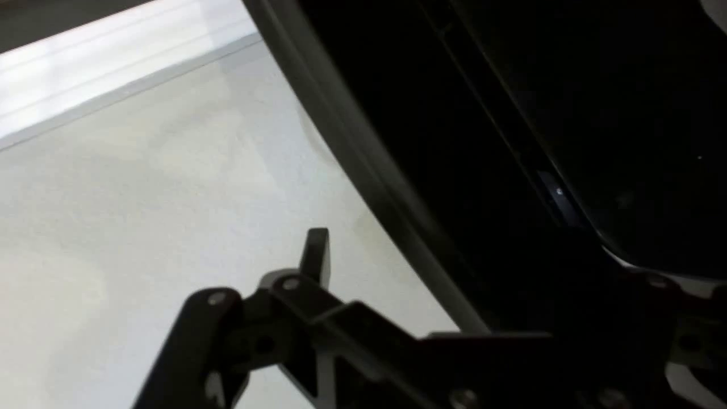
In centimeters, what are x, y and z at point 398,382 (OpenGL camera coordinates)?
(0.6, -3.2, -7.5)

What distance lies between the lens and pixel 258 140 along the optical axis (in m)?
0.319

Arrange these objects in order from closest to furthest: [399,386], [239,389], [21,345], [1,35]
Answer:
[399,386] < [239,389] < [21,345] < [1,35]

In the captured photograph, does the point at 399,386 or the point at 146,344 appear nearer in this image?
the point at 399,386

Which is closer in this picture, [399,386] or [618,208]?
[399,386]

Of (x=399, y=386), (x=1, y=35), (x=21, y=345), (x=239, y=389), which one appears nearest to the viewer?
(x=399, y=386)

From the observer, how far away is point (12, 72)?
290 mm

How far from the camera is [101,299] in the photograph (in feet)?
0.871

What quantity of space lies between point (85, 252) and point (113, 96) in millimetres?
115

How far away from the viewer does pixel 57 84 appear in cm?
29.5

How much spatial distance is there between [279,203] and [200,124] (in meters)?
0.085

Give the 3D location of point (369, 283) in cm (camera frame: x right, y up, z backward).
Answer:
(0.3, -5.7, -30.3)

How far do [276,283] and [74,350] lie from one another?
8.57 inches

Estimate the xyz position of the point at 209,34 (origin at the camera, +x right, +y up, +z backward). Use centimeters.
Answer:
(-12.6, 13.8, -33.6)

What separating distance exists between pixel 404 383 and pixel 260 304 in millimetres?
54

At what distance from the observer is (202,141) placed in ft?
1.015

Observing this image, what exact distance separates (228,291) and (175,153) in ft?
0.739

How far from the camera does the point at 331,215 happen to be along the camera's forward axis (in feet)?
1.024

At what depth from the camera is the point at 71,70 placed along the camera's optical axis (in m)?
0.300

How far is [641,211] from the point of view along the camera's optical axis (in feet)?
1.076

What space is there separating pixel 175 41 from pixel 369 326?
1.052ft

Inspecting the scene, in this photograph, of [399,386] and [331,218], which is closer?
[399,386]

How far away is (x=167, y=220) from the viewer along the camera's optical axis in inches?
11.31
